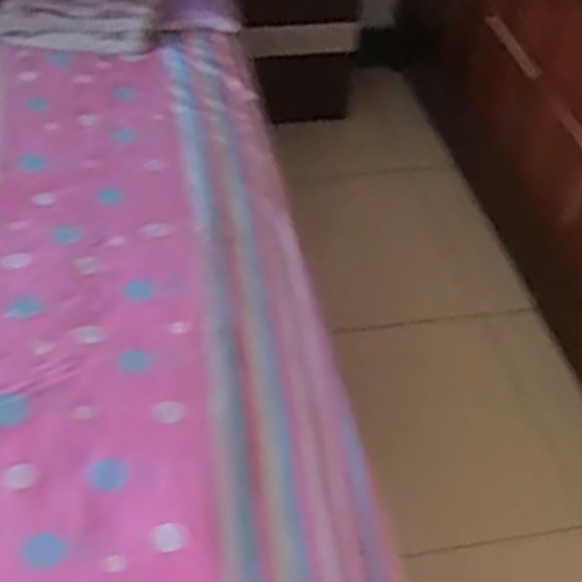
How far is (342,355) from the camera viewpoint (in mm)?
1870

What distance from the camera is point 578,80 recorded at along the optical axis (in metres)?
1.99

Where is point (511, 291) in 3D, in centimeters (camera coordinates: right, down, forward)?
(64.5, 0.3, 245.2)

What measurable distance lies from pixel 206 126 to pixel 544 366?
3.088ft

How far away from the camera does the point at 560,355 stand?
198.7 centimetres

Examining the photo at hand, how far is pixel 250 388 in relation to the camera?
4.032 ft

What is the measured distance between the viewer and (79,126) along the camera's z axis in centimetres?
164.3

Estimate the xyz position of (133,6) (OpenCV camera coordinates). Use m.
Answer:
(-0.337, -0.602, 1.810)

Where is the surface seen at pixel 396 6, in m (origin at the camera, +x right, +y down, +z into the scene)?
(0.290, -0.786, 2.382)

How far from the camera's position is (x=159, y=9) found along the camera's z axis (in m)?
1.84

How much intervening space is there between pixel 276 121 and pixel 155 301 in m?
1.18

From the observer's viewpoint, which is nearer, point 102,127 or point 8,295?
point 8,295

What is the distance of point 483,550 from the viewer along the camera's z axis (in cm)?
165.2

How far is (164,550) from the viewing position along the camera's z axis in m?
1.03

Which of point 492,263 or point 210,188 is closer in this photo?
point 210,188

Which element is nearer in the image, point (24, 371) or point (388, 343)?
point (24, 371)

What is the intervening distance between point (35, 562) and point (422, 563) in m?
0.85

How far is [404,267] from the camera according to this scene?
2446 millimetres

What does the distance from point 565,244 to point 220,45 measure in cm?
92.9

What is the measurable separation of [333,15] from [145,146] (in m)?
0.87

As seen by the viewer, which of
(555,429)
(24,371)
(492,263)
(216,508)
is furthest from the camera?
(492,263)

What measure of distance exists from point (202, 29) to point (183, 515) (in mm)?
1163

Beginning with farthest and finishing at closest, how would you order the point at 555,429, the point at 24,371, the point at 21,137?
1. the point at 555,429
2. the point at 21,137
3. the point at 24,371
